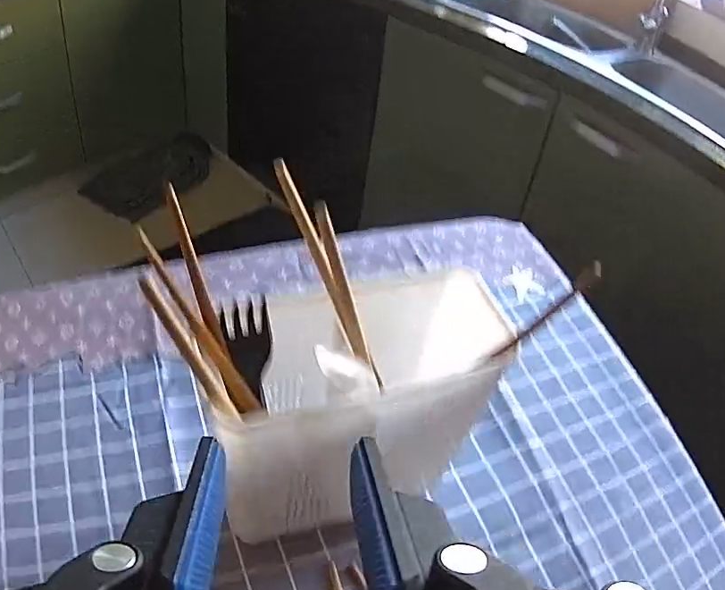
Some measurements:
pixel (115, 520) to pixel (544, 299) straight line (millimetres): 419
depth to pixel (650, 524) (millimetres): 356
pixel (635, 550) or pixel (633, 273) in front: pixel (635, 550)
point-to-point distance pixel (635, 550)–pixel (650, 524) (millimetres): 29
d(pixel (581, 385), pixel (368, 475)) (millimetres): 391
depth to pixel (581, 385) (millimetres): 445
